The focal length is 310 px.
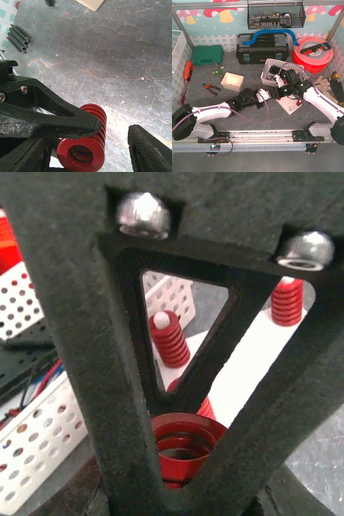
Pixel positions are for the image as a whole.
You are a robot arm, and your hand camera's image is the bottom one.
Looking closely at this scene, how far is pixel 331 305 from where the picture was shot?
0.04m

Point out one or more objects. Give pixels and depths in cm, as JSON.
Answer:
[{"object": "white base plate", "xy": [246, 367], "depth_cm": 29.5}, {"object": "large red spring", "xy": [182, 443], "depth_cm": 9.3}]

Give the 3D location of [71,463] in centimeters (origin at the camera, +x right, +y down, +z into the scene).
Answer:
(-9.6, 11.4, 30.1)

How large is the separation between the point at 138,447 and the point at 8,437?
233 millimetres

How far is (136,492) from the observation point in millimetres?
60

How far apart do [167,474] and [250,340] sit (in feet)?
0.84

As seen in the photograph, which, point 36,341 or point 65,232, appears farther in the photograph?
point 36,341

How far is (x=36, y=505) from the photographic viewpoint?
0.28 m

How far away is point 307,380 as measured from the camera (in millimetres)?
46

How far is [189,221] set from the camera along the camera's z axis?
0.04 meters

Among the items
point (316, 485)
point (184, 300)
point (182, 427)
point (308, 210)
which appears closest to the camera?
point (308, 210)

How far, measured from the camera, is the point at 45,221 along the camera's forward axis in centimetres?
4.0

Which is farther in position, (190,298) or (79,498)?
(190,298)

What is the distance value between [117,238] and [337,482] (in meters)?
0.25

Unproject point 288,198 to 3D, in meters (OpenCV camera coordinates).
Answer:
(0.015, -0.018, 0.038)

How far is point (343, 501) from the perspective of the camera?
0.21 m

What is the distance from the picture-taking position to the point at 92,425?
54 mm

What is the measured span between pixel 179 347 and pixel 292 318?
0.390 ft
